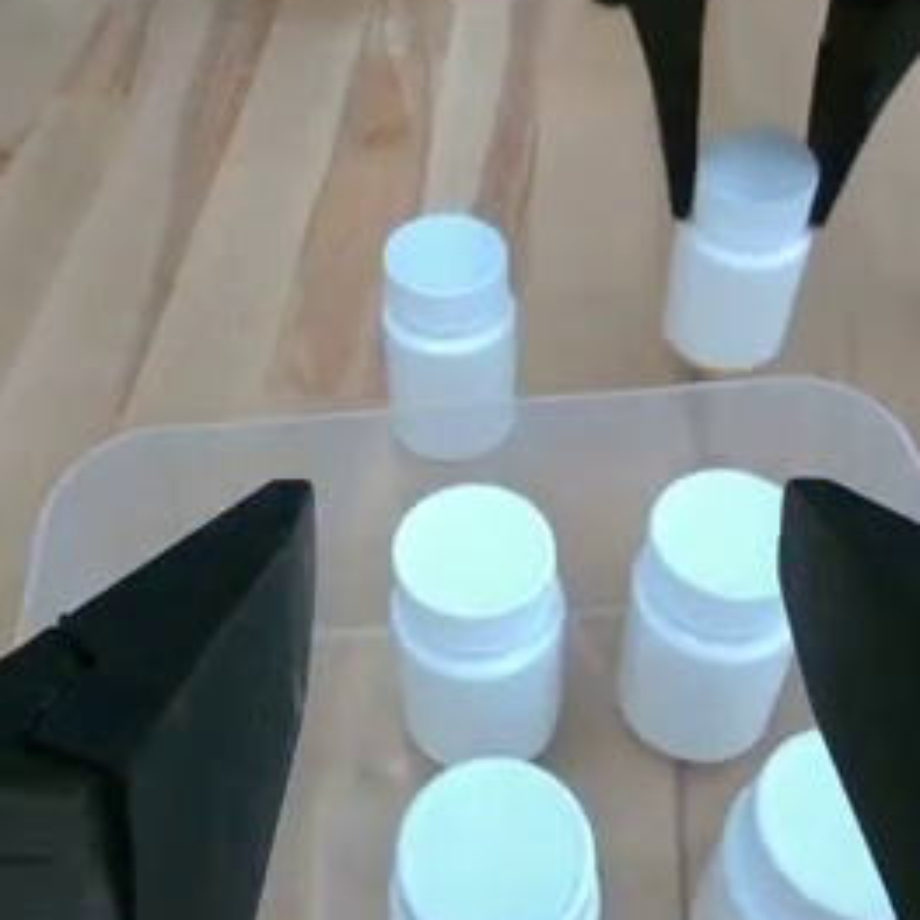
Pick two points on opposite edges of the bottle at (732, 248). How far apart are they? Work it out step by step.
True size ≈ 3.8 cm
Endpoints: (678, 235), (803, 266)
Size in pixels = sqrt((803 - 678)^2 + (266 - 235)^2) = 129 px
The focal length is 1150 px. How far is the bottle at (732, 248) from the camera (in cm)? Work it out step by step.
Distance = focal length * true size / size in pixels = 1150 * 3.8 / 129 = 33.9 cm
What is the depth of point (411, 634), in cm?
25.0
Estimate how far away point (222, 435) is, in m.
0.267
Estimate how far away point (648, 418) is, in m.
0.273
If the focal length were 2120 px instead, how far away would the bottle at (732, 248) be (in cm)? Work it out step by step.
Distance = focal length * true size / size in pixels = 2120 * 3.8 / 129 = 62.4 cm
